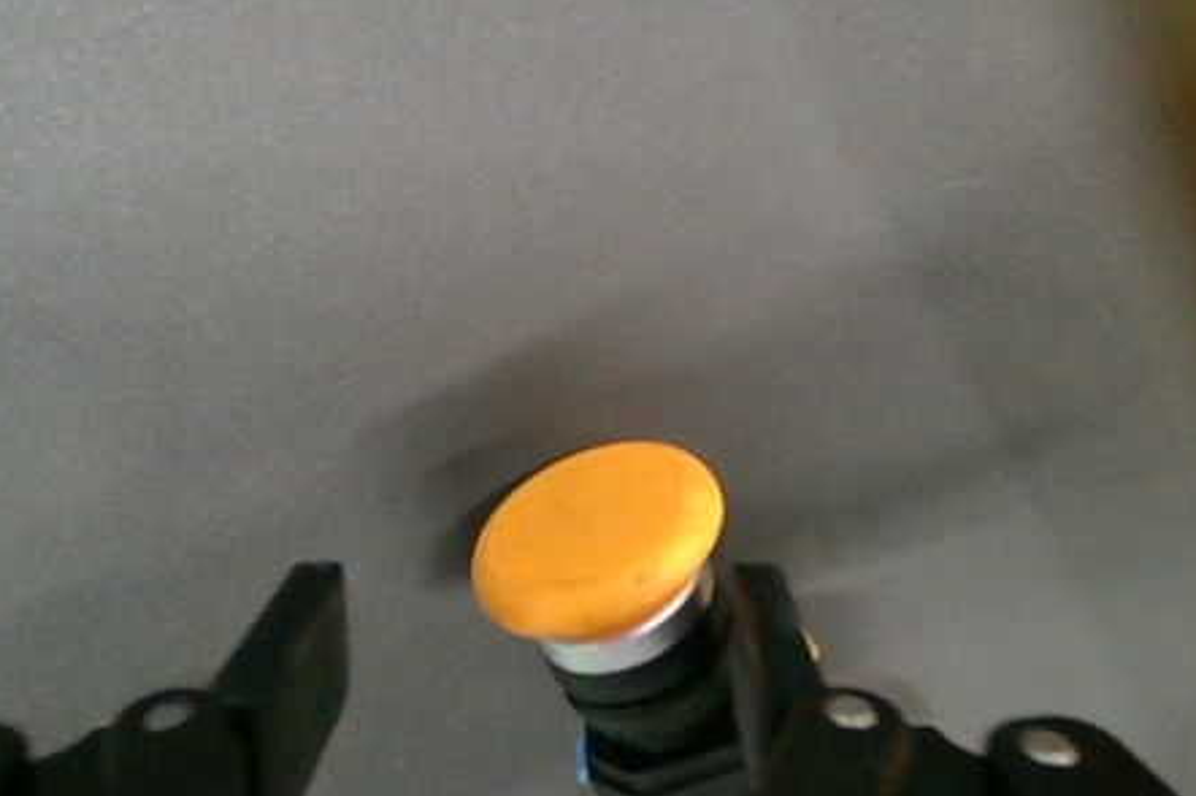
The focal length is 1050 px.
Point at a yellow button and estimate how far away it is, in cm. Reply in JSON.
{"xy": [604, 537], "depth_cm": 15.1}
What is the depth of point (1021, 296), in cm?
16.7
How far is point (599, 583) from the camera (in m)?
0.145
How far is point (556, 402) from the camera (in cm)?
17.0
